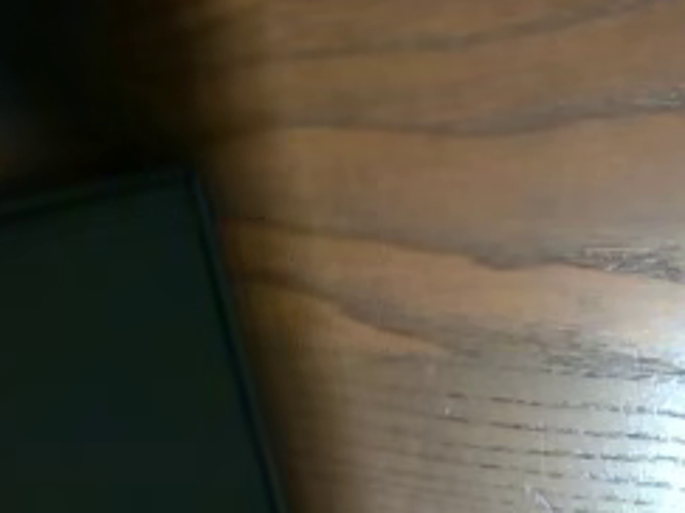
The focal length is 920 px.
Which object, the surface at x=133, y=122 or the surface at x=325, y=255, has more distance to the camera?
The surface at x=133, y=122
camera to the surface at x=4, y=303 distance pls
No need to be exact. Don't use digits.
Twenty centimetres
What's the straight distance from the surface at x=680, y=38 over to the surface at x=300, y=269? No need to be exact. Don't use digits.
Eleven centimetres
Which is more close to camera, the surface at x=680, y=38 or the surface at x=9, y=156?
The surface at x=680, y=38
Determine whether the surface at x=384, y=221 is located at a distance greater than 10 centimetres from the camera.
Yes
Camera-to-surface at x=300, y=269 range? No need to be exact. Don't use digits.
Twenty-two centimetres
